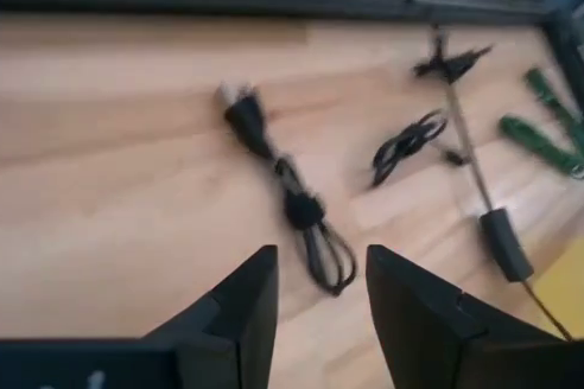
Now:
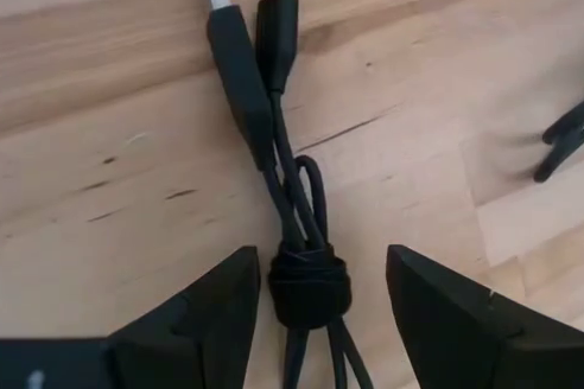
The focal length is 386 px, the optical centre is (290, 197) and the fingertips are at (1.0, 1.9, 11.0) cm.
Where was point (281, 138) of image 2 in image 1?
[271, 152]
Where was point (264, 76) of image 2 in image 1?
[256, 126]
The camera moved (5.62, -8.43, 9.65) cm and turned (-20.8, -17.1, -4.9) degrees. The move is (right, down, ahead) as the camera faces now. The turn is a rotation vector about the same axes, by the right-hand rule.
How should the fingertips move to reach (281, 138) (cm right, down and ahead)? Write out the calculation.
In image 1: (271, 152)
Lens distortion: small
With the camera's turn undone = (271, 152) rotated by (20.8, 17.1, 4.9) degrees = (406, -5)
Shift in y = -5 − 138 = -143 px
Pixels from centre = -5 − 197 = -202 px
Depth = (focal length × move down − pixels from centre × move ahead) ÷ shift = (386 × (-8.43) − (-202) × 9.65) ÷ (-143) = (-3253.98 − (-1949.3)) ÷ (-143) = -1304.68 ÷ (-143) = 9.1 cm
Right of the camera = (x − centre x) × depth ÷ focal length = (281 − 290) × 9.1 ÷ 386 = -0.2 cm
Down from the camera = (y − centre y) × depth ÷ focal length = (138 − 197) × 9.1 ÷ 386 = -1.4 cm
From the fingertips = (right, down, depth) − fingertips = (-0.2, -1.4, 9.1) − (1.0, 1.9, 11.0) = (-1.2, -3.3, -1.9) cm
Between the fingers? no
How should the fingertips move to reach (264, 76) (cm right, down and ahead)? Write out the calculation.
In image 1: (256, 126)
Lens distortion: small
With the camera's turn undone = (256, 126) rotated by (20.8, 17.1, 4.9) degrees = (392, -39)
Shift in x = 392 − 264 = 128 px
Pixels from centre = 392 − 290 = 102 px
Depth = (focal length × move right − pixels from centre × move ahead) ÷ shift = (386 × 5.62 − 102 × 9.65) ÷ 128 = (2169.32 − 984.3) ÷ 128 = 1185.02 ÷ 128 = 9.3 cm
Right of the camera = (x − centre x) × depth ÷ focal length = (264 − 290) × 9.3 ÷ 386 = -0.6 cm
Down from the camera = (y − centre y) × depth ÷ focal length = (76 − 197) × 9.3 ÷ 386 = -2.9 cm
From the fingertips = (right, down, depth) − fingertips = (-0.6, -2.9, 9.3) − (1.0, 1.9, 11.0) = (-1.6, -4.8, -1.7) cm
Between the fingers? no
